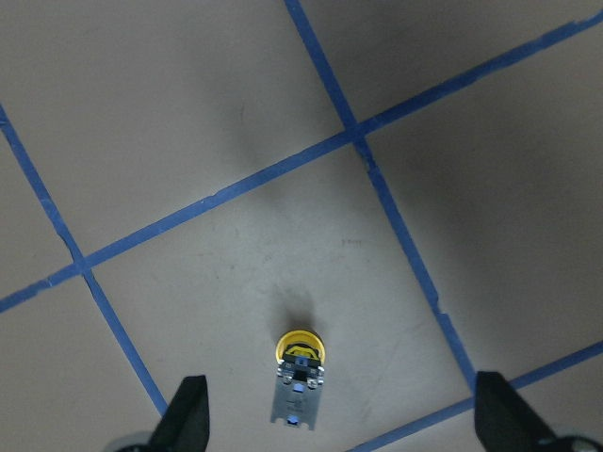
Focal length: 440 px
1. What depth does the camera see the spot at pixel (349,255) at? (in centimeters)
34 centimeters.
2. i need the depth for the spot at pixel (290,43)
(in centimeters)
32 centimeters.
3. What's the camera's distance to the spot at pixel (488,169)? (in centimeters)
33 centimeters.
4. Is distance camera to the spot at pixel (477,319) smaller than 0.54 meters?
Yes.
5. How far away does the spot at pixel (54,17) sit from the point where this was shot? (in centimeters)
32 centimeters.
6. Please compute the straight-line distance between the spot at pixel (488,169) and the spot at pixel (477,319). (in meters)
0.12 meters.
